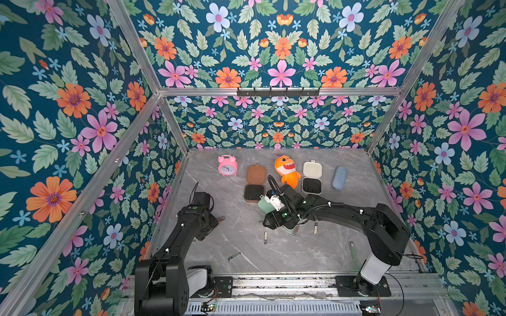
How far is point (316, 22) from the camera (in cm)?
73.7
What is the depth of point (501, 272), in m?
0.572
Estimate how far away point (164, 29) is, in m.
0.756
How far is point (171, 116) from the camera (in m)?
1.053
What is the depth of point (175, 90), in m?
0.946
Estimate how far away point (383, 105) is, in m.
1.030
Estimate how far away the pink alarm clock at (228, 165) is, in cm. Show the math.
Physical size: about 10.3 cm
Edge pixels: (218, 165), (237, 165)
Size in the image = 237 - 218 = 19 px
Focal length: about 190 px
Depth = focal length * physical size / size in the image = 190 * 10.3 / 19 = 103.0 cm
